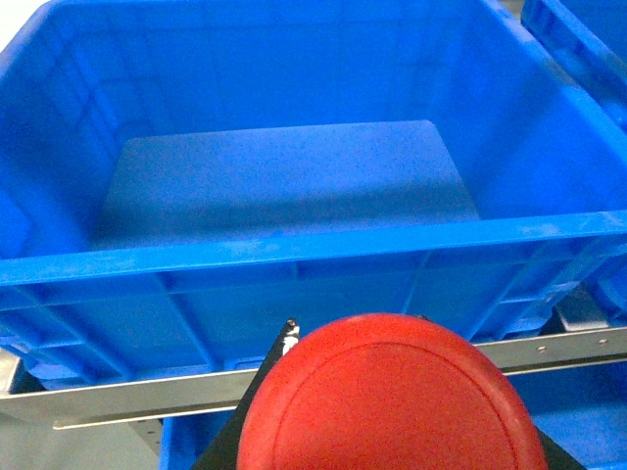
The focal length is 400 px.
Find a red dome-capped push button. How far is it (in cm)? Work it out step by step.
Location: (379, 391)
Edges: (258, 392), (514, 392)
Size in pixels = 514 − 258 = 256 px
Physical size ≈ 4.2 cm
Depth = focal length × physical size ÷ size in pixels = 400 × 4.2 ÷ 256 = 6.6 cm
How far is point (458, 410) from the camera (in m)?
0.063
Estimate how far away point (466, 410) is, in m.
0.063
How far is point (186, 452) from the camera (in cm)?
66.0
